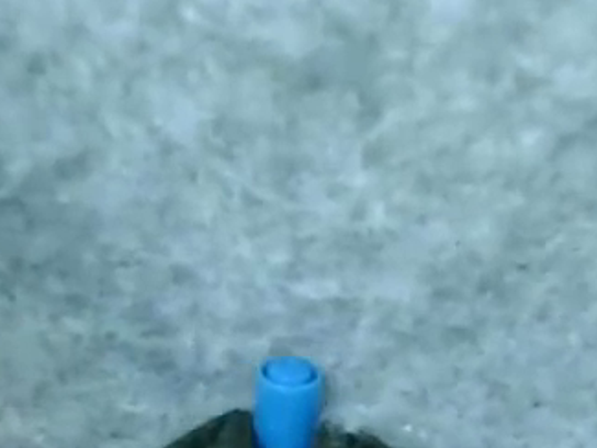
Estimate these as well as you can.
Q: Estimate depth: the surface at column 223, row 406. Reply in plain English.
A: 0.120 m or so.
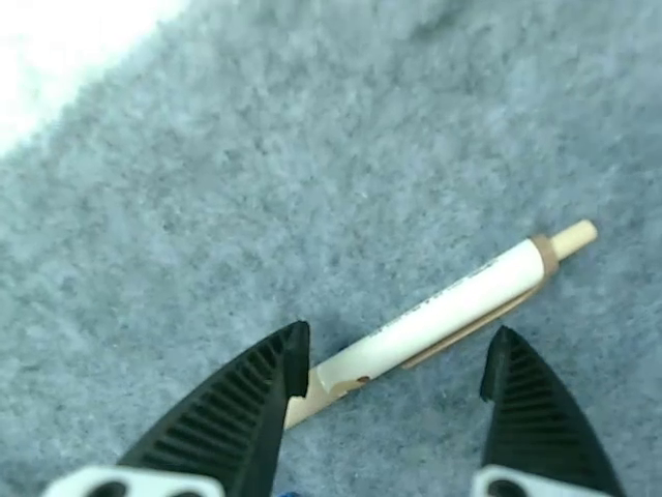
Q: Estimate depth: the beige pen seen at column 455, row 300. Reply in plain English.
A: 0.116 m or so.
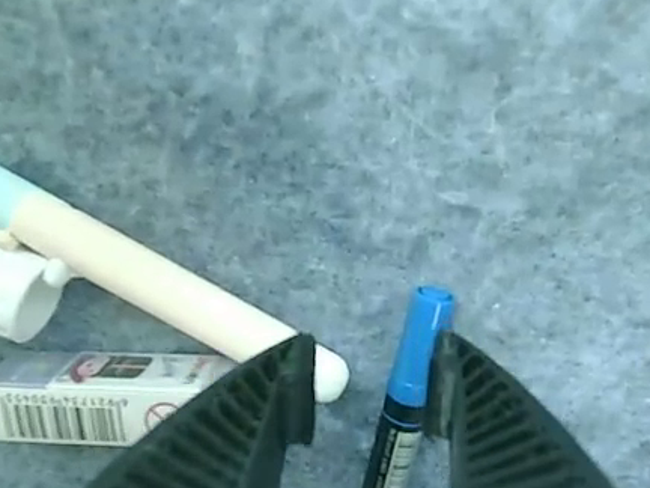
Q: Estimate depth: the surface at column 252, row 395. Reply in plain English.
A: 0.113 m or so.
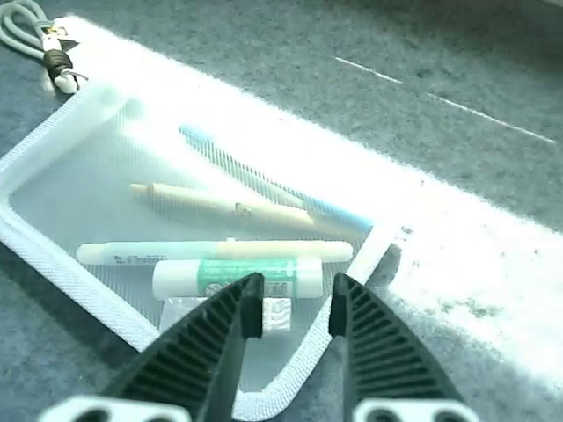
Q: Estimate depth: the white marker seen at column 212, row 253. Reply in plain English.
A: 0.211 m or so.
